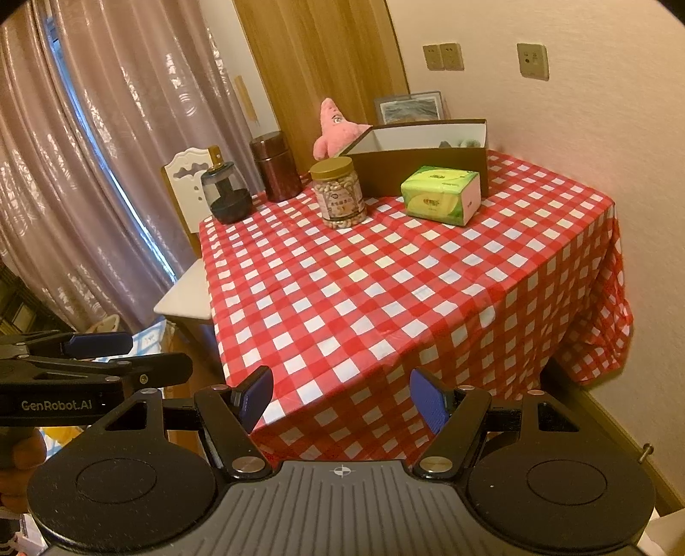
Is the gold-lidded jar @ (336,180) narrower than a width of 0.18 m? (yes/no) Answer: Yes
For a robot that picked up the gold-lidded jar @ (336,180), which way would it carry it to reach the green tissue pack @ (445,196), left or right in the frame? Answer: Right
Tell me the move, in the camera's own directions (left/right, up/down, forward/back), that brings the brown box @ (386,155) to where the gold-lidded jar @ (336,180) is. Report lengths in metres. Answer: 0.109 m to the left / 0.077 m down / 0.034 m back
